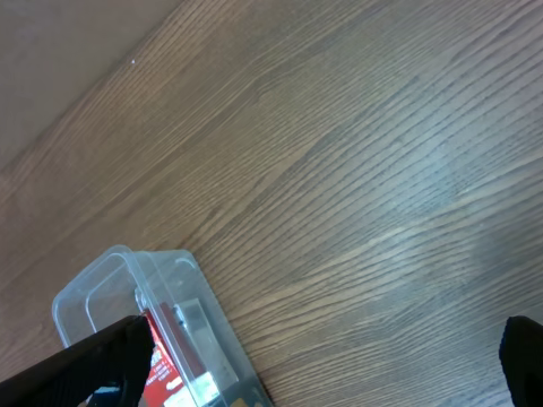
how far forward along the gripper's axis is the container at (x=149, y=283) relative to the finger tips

224 mm

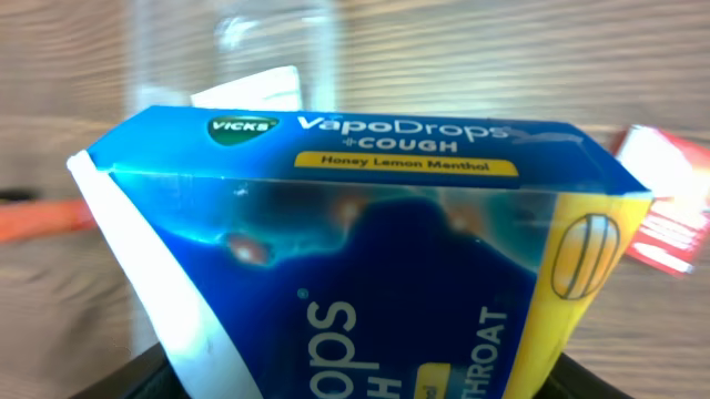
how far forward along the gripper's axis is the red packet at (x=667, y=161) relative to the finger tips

166 mm

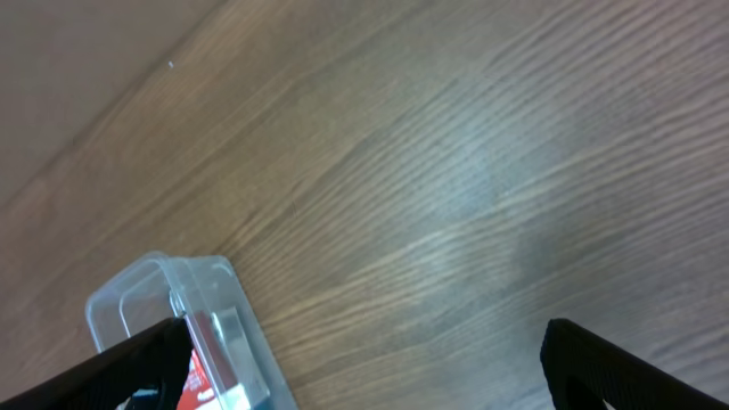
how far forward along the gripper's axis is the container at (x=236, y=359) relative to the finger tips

204 mm

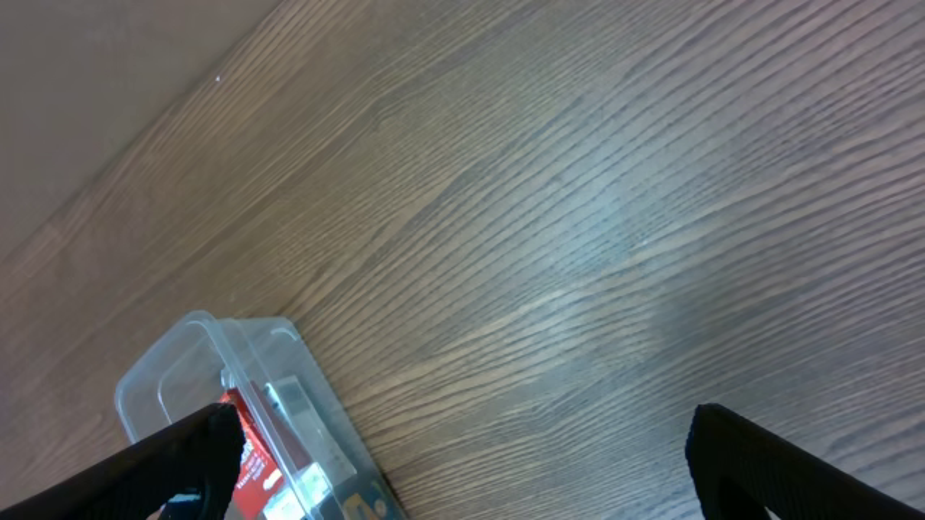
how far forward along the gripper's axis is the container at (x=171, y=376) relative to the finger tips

280 mm

